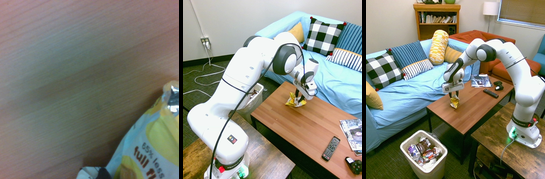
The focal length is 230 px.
(1) Determine whether the spot at pixel 155,7 is positioned at a distance of less than 5.3 centimetres from the camera.
Solution: no
(2) How far does the camera sit from the spot at pixel 126,12? Reply in plain English.
Solution: About 12.0 centimetres.
(3) Let me know the depth of the spot at pixel 33,102. Reply in plain English.
Solution: Depth: 12.5 centimetres.
(4) I'd like the distance from the camera to the spot at pixel 46,158. Reply in plain English.
Solution: Roughly 13.1 centimetres from the viewpoint.
(5) What's the camera depth reading for the spot at pixel 133,55? Reply in plain English.
Solution: 12.4 centimetres, roughly.
(6) Could you estimate how far the spot at pixel 9,151 is from the camera? Reply in plain English.
Solution: Close to 13.0 centimetres.
